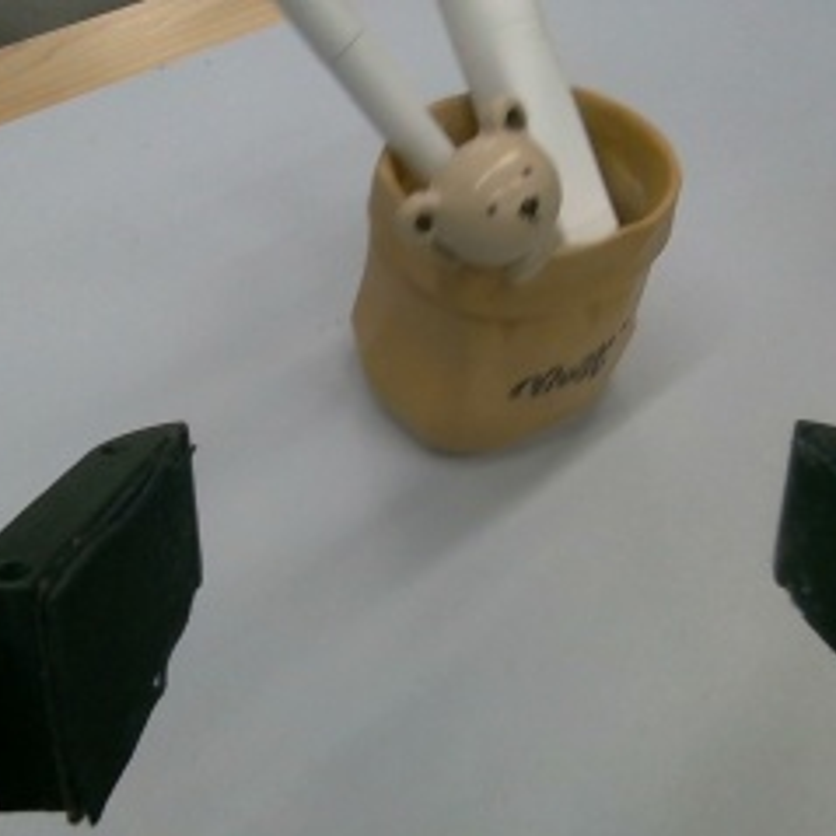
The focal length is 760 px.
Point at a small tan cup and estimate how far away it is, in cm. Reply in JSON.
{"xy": [491, 351], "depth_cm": 19.0}
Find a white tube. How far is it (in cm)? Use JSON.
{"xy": [522, 54], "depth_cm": 18.5}
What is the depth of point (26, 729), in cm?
6.5
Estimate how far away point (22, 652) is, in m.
0.06
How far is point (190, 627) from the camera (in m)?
0.20
